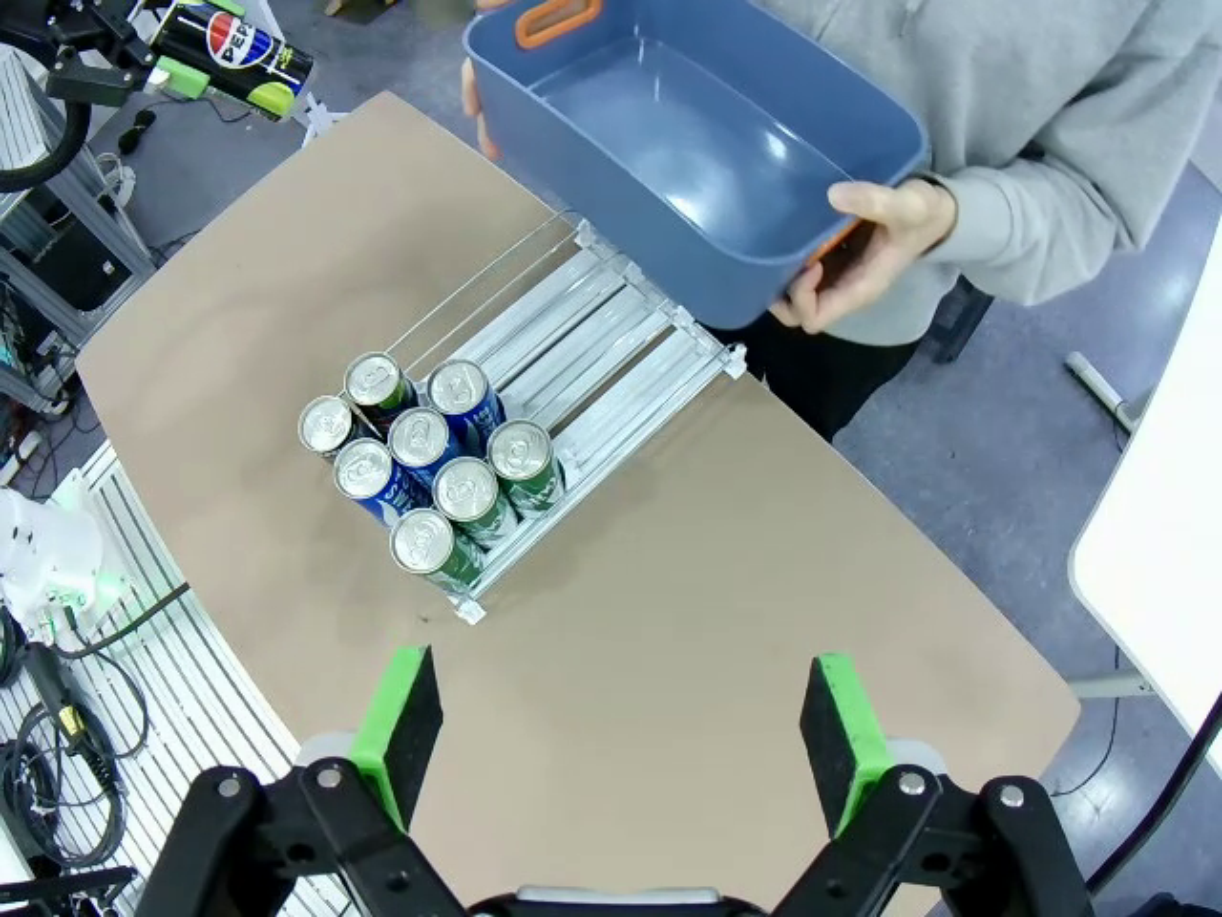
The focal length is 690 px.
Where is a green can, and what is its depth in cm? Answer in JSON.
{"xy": [527, 469], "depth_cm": 53.1}
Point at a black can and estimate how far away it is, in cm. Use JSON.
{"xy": [249, 65], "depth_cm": 33.0}
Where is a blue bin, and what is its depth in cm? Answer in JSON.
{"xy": [694, 125], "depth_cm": 50.5}
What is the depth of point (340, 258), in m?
0.764
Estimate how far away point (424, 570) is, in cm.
50.9
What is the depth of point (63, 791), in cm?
69.3
